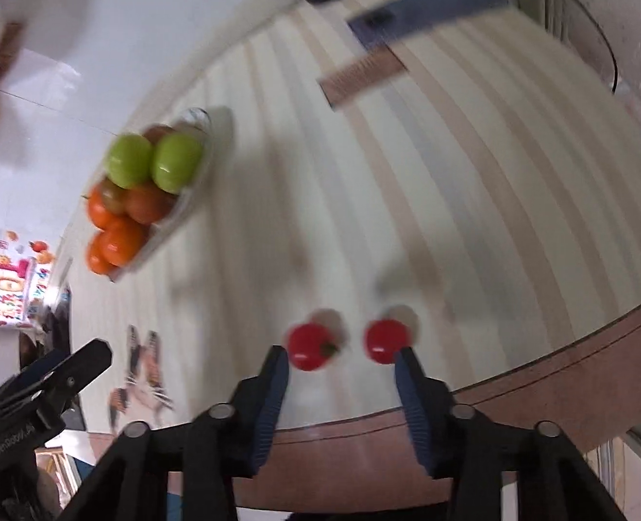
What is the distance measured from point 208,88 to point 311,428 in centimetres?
43.1

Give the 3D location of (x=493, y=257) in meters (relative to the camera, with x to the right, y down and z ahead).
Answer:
(0.099, -0.003, 0.153)

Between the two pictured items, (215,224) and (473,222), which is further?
(215,224)

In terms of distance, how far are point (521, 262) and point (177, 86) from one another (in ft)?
1.638

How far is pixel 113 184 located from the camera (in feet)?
0.903

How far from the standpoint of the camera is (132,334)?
0.345m

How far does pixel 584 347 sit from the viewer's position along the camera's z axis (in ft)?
0.375

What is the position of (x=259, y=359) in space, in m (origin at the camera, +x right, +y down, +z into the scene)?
(-0.049, 0.076, 0.224)

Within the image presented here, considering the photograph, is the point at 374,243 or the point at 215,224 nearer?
the point at 374,243

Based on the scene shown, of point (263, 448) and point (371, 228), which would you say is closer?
point (263, 448)

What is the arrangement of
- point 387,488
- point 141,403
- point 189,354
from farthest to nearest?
point 141,403
point 189,354
point 387,488

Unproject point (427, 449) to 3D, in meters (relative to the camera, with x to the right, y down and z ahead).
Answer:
(0.027, 0.048, 0.063)

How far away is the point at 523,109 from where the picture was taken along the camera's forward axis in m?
0.153

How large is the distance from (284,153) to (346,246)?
0.108 meters

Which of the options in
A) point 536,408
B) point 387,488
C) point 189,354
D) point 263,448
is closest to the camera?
point 263,448

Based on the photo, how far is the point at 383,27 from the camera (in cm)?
21.4

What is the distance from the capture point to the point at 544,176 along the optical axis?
0.142 m

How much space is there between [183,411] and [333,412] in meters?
0.183

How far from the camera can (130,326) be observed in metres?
0.349

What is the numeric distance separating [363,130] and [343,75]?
0.241ft

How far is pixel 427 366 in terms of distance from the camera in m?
0.161

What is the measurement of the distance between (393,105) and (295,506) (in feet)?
1.077

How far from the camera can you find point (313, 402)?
193 millimetres
